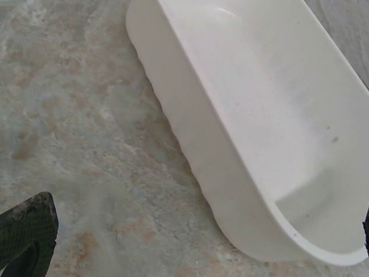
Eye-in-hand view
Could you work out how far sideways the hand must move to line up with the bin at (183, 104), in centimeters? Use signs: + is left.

+1.6

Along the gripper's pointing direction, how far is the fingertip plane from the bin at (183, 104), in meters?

0.103

